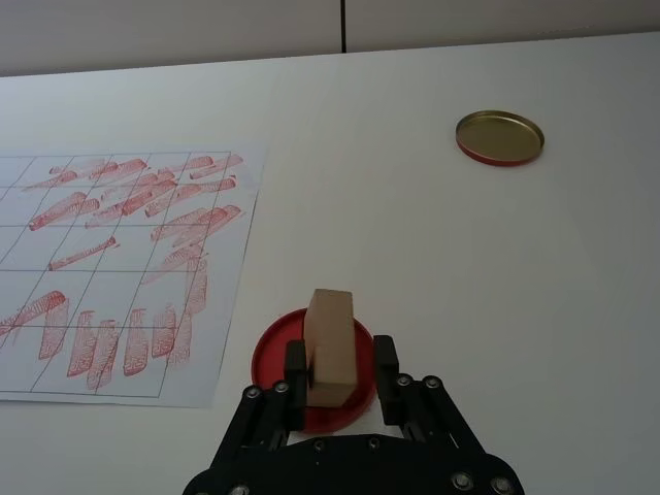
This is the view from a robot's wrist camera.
the spot at pixel [80, 128] camera depth: 36.2 cm.
3D dist the spot at pixel [409, 146] to the spot at pixel [337, 52]: 17.4 cm.
sensor-to-spot at pixel [361, 376] distance: 20.8 cm.
real distance the spot at pixel [498, 129] to the spot at pixel [302, 249]: 19.8 cm.
depth separation the spot at pixel [302, 249] to the spot at pixel [409, 146]: 6.1 cm.
